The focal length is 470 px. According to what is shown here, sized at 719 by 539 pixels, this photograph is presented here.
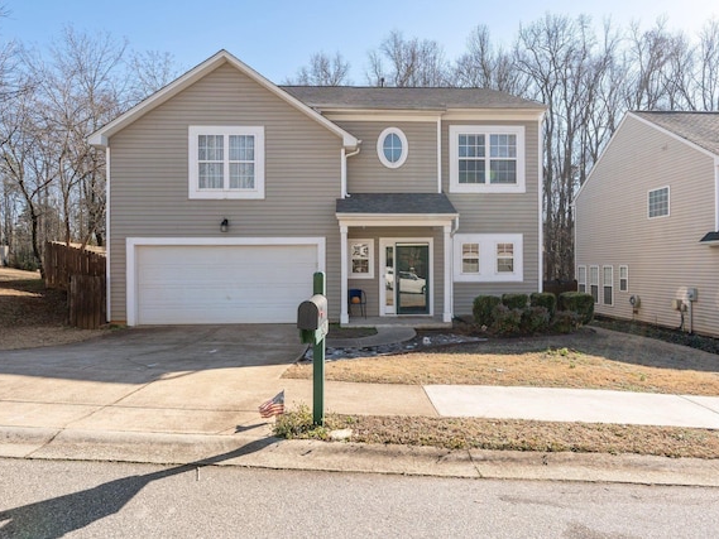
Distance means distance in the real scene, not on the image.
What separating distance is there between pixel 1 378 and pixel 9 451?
9.99ft

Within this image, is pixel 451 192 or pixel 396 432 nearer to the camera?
pixel 396 432

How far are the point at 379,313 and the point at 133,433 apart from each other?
9671mm

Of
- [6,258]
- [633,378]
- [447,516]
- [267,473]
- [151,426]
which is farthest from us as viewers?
[6,258]

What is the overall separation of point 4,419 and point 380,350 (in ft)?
20.6

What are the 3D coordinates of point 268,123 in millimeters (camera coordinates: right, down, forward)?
(-2459, -3973, 12897)

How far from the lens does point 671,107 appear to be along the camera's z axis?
3123cm

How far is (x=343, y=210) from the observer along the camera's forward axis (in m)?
12.5

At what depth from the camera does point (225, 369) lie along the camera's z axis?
7712mm

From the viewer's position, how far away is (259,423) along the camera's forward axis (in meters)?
4.92

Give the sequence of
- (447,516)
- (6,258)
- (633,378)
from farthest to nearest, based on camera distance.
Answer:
1. (6,258)
2. (633,378)
3. (447,516)

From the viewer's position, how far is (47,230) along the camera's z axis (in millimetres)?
32268

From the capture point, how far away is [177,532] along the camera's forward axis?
10.2ft

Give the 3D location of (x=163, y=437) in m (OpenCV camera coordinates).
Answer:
(-1.84, 1.58, 4.50)

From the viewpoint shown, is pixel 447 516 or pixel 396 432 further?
pixel 396 432

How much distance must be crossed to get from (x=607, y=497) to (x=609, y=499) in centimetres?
2

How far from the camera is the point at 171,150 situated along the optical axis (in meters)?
12.8

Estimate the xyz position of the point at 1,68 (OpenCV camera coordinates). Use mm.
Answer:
(-10124, -5694, 13619)

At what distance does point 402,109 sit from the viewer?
13706 mm

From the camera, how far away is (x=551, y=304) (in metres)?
11.4

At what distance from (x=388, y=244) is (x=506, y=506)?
10618 millimetres

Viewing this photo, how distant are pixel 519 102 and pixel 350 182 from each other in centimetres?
576

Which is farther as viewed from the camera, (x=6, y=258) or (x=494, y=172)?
(x=6, y=258)
